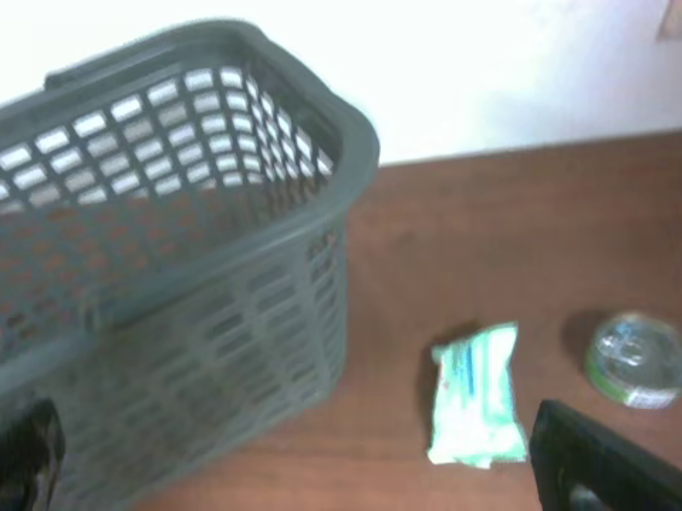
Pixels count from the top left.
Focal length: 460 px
**Question:** Which border of the frame, right or left, lies nearest the pale green wipes pack?
[A] left
[B] right
**Answer:** B

**Question:** If this image were displayed normally, would the pale green wipes pack show up on the right or left half?
[A] right
[B] left
**Answer:** A

